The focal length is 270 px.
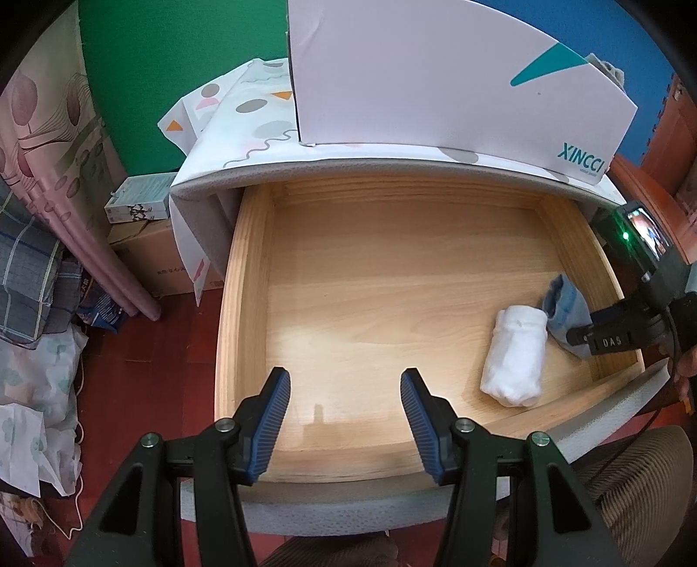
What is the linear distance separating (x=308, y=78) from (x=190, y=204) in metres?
0.119

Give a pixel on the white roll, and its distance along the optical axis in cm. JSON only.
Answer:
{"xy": [516, 358], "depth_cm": 18.9}

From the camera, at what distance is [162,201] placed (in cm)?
42.7

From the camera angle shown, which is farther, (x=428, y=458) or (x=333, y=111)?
(x=333, y=111)

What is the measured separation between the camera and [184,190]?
149mm

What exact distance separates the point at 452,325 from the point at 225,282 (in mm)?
208

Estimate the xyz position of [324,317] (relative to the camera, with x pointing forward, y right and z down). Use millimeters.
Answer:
(250, -18, 17)

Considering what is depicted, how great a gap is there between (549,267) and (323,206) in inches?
12.43

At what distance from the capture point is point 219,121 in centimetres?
18.4

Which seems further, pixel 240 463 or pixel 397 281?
pixel 397 281

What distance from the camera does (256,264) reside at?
22.2cm

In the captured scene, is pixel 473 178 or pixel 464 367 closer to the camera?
pixel 473 178

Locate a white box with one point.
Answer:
(436,74)

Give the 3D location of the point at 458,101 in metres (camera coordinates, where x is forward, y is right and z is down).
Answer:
(0.124, 0.073, -0.126)

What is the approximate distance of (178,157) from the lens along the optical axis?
1.531ft

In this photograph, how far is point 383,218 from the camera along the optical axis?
0.309 meters

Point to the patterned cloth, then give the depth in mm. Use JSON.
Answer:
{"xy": [244, 118], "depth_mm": 183}

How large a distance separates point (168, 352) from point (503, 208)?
2.463ft

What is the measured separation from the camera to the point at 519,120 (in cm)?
12.7

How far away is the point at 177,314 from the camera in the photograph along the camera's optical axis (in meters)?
0.594
